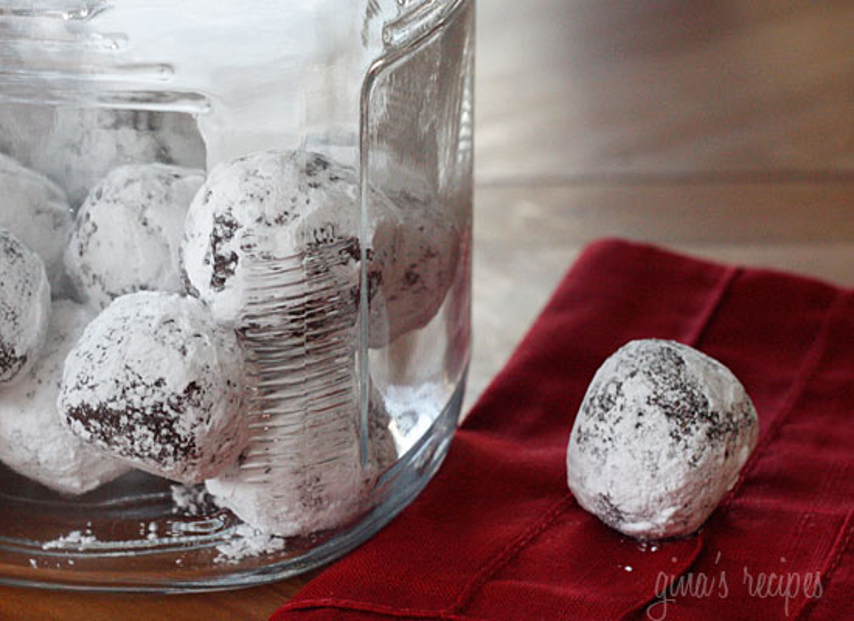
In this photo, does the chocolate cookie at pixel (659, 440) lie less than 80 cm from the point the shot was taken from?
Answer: yes
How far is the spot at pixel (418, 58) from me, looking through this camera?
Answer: 33.7 cm
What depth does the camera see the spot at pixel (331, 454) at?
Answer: 33.1 cm
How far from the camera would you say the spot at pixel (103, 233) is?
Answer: 32.1 cm
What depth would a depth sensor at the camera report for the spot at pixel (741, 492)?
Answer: 36.1 cm
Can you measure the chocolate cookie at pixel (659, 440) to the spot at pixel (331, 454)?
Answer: 5.6 cm
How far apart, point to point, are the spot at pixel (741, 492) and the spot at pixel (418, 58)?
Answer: 10.1 cm
